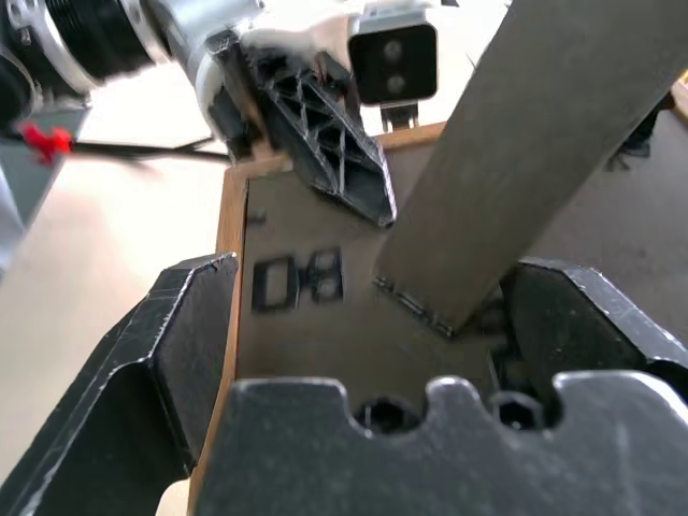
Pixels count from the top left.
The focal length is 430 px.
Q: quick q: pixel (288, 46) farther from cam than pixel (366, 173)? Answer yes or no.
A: Yes
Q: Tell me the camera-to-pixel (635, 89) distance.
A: 7.0 cm or so.
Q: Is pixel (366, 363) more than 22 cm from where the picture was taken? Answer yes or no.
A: No
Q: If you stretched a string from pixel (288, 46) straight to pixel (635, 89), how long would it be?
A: Straight line: 13.6 cm.
